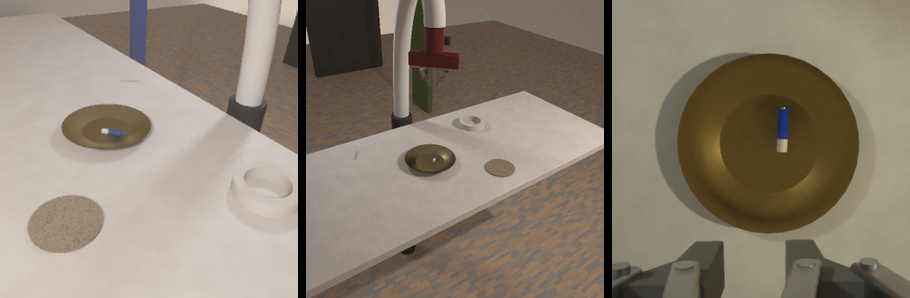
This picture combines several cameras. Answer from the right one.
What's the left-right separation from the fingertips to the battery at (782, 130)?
Right 6 mm.
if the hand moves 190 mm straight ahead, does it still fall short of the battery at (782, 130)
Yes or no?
Yes.
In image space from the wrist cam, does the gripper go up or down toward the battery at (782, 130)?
Up.
